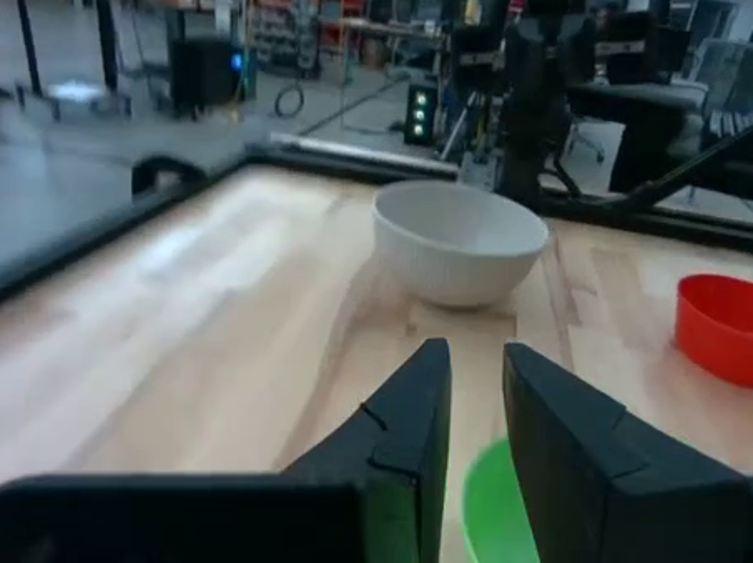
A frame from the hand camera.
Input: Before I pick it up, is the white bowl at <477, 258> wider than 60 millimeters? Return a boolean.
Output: True
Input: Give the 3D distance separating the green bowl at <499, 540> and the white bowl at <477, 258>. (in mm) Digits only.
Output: 192
